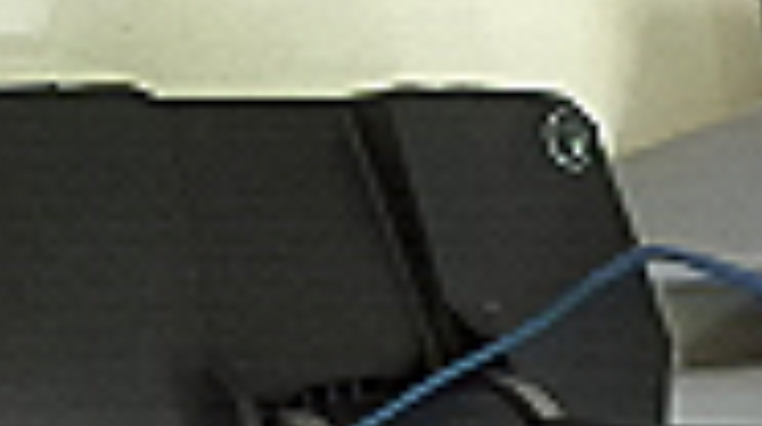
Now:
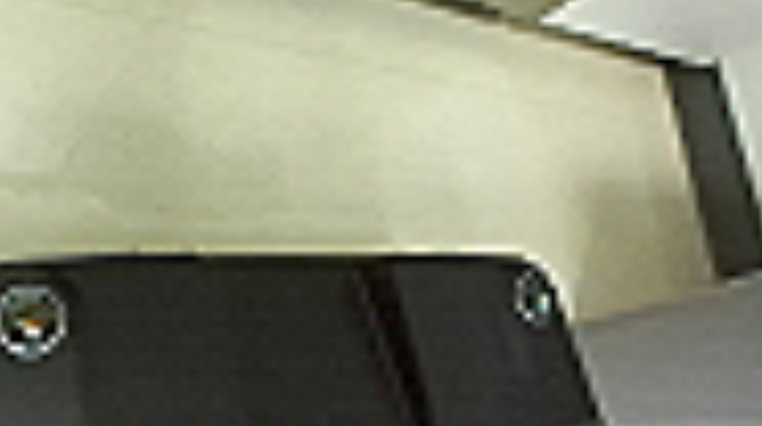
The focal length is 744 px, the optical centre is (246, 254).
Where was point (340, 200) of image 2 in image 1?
[343, 51]
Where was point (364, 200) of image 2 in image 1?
[373, 51]
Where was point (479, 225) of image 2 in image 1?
[511, 78]
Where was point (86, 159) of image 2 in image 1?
[33, 6]
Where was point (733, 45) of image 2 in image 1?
out of view
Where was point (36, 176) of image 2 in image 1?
out of view
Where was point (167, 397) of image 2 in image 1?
[92, 258]
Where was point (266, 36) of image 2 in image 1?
out of view
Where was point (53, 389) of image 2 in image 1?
out of view
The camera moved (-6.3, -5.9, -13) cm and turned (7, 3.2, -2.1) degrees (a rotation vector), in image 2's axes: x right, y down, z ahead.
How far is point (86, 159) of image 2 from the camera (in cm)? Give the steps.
In image 1: (33, 6)
Lens distortion: small
Corrected for the turn = (33, 6) rotated by (-7, -3.2, 2.1) degrees = (3, 92)
Shift in x = 3 − 86 = -83 px
Pixels from centre = 3 − 246 = -243 px
Depth = (focal length × move right − pixels from centre × move ahead) ÷ shift = (744 × (-6.3) − (-243) × (-13)) ÷ (-83) = (-4687.2 − 3159) ÷ (-83) = -7846.2 ÷ (-83) = 94.5 cm
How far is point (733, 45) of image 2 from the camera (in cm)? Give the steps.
In image 1: out of view, so can't triangulate
Estimated depth ≈ 144.9 cm
